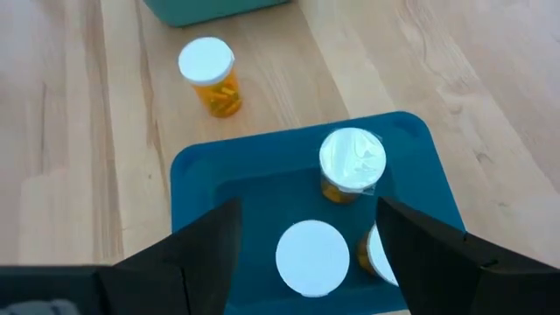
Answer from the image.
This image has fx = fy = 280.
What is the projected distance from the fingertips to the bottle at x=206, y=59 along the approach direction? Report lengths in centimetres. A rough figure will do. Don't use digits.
Fifteen centimetres
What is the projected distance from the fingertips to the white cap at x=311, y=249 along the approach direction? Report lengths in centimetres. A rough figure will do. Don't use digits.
Five centimetres
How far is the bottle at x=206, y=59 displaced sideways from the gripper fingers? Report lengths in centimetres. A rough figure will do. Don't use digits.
Left seven centimetres
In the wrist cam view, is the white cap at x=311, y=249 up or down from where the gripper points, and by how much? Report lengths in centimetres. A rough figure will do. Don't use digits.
Down six centimetres
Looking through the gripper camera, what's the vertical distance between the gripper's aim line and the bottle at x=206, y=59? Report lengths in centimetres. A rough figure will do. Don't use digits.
Up five centimetres
